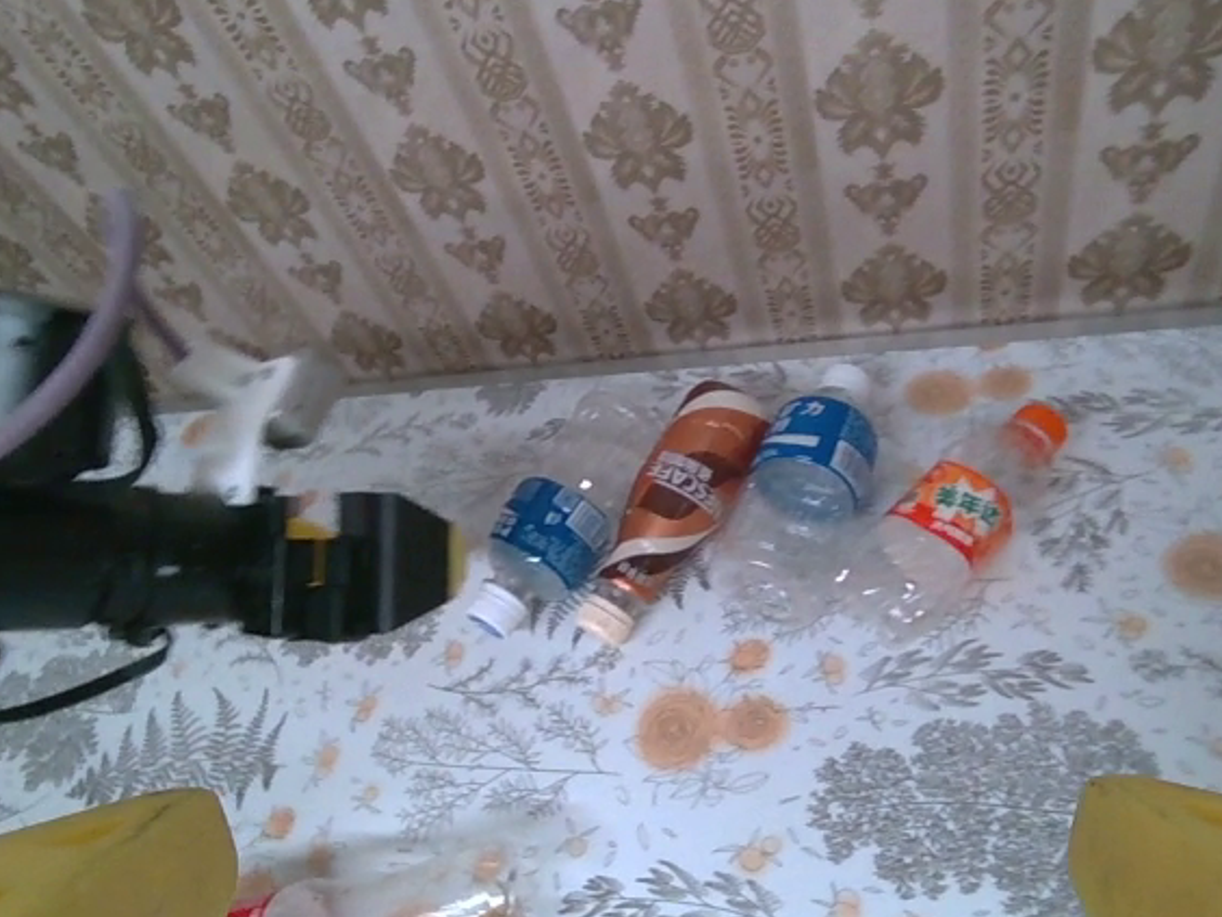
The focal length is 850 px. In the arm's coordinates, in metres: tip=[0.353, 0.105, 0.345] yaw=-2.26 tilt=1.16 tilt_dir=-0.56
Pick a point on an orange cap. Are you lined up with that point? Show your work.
Orange cap: pixel (1036, 415)
Going straight down, the gripper lands: below the picture
Offset right in the picture ≈ 0.142 m
Offset up in the picture ≈ 0.296 m
Picture right, in the arm's axes = (cos(yaw), sin(yaw)) = (cos(-2.26), sin(-2.26)) = (-0.636, -0.772)
Picture up, in the arm's axes = (-sin(yaw), cos(yaw)) = (0.772, -0.636)
Move = offset right · picture right + offset up · picture up = 0.142 · (-0.636, -0.772) + 0.296 · (0.772, -0.636) = (0.138, -0.298) m
New position = tip + move = (0.353, 0.105) + (0.138, -0.298) = (0.491, -0.193) m
Distance to move = √(0.138² + (-0.298)²) = 0.328 m
Lined up (within 0.02 m)? 0.328 ≥ 0.02, so no
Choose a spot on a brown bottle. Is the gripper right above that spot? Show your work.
Brown bottle: pixel (694, 469)
Going straight down, the gripper lands: below the picture
Offset right in the picture ≈ -0.045 m
Offset up in the picture ≈ 0.292 m
Picture right, in the arm's axes = (cos(yaw), sin(yaw)) = (cos(-2.26), sin(-2.26)) = (-0.636, -0.772)
Picture up, in the arm's axes = (-sin(yaw), cos(yaw)) = (0.772, -0.636)
Move = offset right · picture right + offset up · picture up = -0.045 · (-0.636, -0.772) + 0.292 · (0.772, -0.636) = (0.254, -0.151) m
New position = tip + move = (0.353, 0.105) + (0.254, -0.151) = (0.607, -0.046) m
Distance to move = √(0.254² + (-0.151)²) = 0.295 m
Lined up (within 0.02 m)? 0.295 ≥ 0.02, so no
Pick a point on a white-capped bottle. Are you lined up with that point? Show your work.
White-capped bottle: pixel (555, 527)
Going straight down, the gripper lands: below the picture
Offset right in the picture ≈ -0.127 m
Offset up in the picture ≈ 0.269 m
Picture right, in the arm's axes = (cos(yaw), sin(yaw)) = (cos(-2.26), sin(-2.26)) = (-0.636, -0.772)
Picture up, in the arm's axes = (-sin(yaw), cos(yaw)) = (0.772, -0.636)
Move = offset right · picture right + offset up · picture up = -0.127 · (-0.636, -0.772) + 0.269 · (0.772, -0.636) = (0.288, -0.073) m
New position = tip + move = (0.353, 0.105) + (0.288, -0.073) = (0.641, 0.032) m
Distance to move = √(0.288² + (-0.073)²) = 0.297 m
Lined up (within 0.02 m)? 0.297 ≥ 0.02, so no
